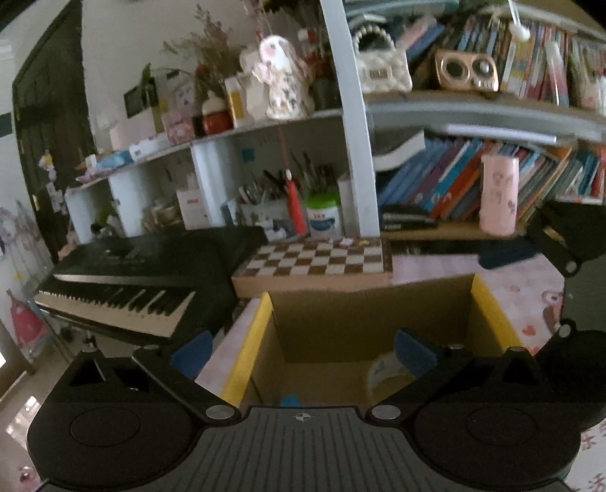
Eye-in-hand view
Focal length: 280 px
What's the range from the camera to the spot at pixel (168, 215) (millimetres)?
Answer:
873 mm
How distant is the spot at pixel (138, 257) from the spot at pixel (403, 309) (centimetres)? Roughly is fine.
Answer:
70 cm
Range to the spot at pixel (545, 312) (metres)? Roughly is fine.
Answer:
0.32 m
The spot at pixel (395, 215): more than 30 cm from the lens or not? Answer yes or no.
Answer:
yes
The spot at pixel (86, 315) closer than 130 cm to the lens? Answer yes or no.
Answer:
yes
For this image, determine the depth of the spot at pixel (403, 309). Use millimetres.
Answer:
290 mm
